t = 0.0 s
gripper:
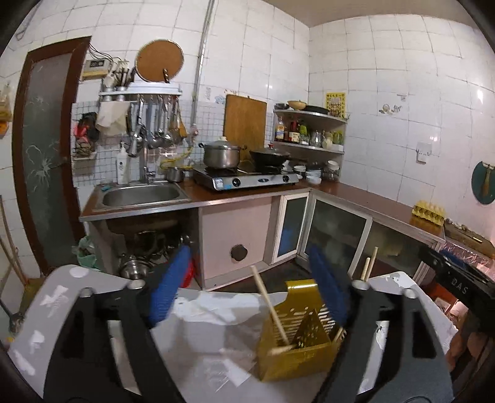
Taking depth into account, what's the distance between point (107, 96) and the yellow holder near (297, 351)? 142.1 cm.
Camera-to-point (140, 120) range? 105.3 cm.
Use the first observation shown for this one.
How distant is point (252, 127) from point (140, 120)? 95.4 cm.
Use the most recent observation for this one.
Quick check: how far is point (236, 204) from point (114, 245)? 99.3 cm.
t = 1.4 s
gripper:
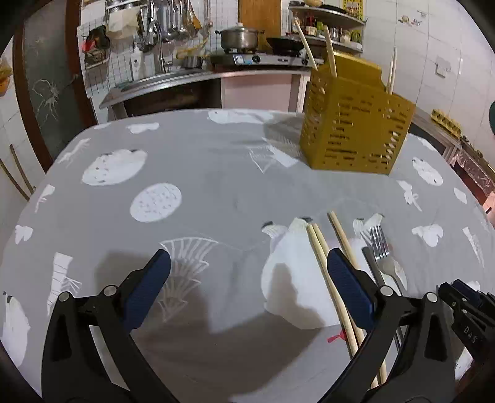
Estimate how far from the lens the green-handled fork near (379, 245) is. 16.1 cm.
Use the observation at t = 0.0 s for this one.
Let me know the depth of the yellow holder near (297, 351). 15.8 cm.
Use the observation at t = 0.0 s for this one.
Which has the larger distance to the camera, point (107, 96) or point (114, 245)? Point (114, 245).
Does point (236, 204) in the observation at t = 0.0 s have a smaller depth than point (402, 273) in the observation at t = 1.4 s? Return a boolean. False
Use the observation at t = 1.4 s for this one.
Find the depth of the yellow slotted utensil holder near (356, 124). 19.9 cm.
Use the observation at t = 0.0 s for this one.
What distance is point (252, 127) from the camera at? 163.1 cm.
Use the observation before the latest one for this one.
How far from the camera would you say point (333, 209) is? 131.7 cm.
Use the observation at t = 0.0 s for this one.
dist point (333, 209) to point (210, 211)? 88.3 cm.
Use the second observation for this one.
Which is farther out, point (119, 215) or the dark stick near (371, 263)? Point (119, 215).
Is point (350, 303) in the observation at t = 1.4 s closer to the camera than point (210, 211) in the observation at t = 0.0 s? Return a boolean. True
